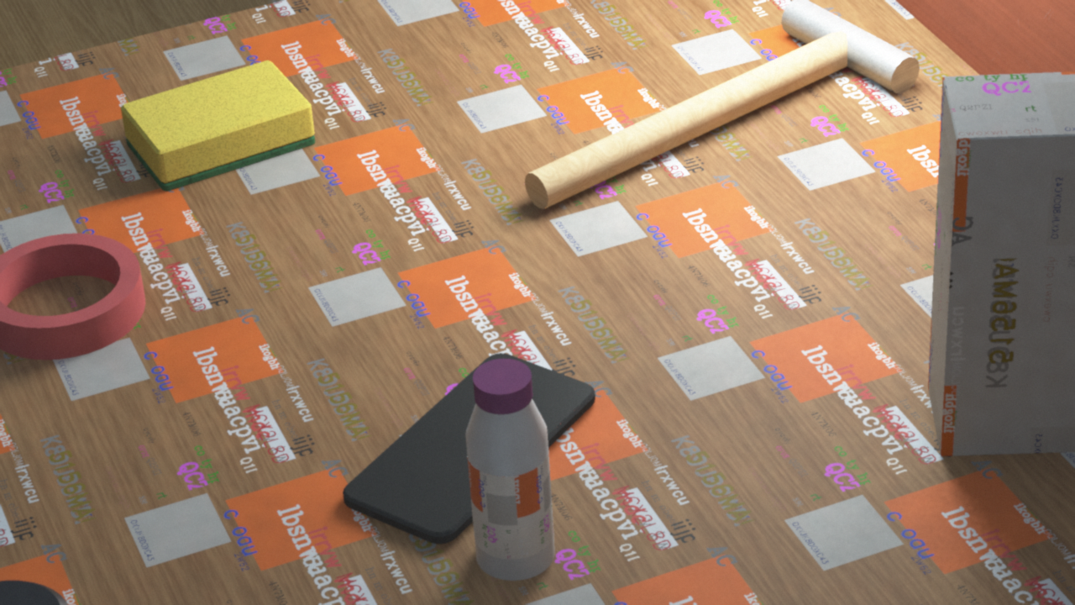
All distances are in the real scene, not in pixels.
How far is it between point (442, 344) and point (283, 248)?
150 mm

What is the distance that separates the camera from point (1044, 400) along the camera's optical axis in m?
1.403

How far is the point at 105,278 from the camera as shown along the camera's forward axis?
1.609 m

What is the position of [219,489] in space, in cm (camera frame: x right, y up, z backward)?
(-17.8, -10.5, -143.7)

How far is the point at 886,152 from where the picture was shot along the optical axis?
1.682 metres

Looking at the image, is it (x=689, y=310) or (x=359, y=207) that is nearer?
(x=689, y=310)

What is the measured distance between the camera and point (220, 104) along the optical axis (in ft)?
5.620

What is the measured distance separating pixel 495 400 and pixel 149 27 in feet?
6.781

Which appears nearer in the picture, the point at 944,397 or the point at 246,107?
the point at 944,397

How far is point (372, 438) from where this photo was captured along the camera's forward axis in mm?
1467

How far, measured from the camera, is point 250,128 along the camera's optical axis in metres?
1.694

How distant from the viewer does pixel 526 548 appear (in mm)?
1351

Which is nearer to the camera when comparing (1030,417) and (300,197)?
(1030,417)

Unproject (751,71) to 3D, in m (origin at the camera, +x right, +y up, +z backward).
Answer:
(0.144, 0.156, -1.728)

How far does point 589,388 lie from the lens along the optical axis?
1.481 meters

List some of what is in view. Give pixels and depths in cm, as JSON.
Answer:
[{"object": "sponge", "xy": [217, 125], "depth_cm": 169.1}]

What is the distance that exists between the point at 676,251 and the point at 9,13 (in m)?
1.915

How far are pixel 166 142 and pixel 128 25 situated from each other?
164.4 cm
